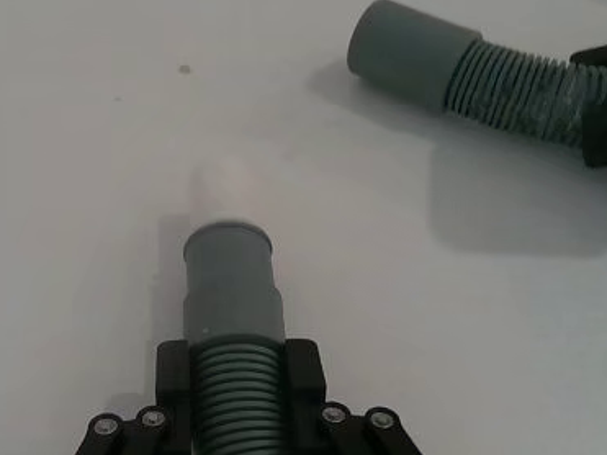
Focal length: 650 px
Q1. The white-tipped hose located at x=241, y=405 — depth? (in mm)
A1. 134 millimetres

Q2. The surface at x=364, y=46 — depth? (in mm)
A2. 245 millimetres

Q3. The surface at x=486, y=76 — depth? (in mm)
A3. 230 millimetres

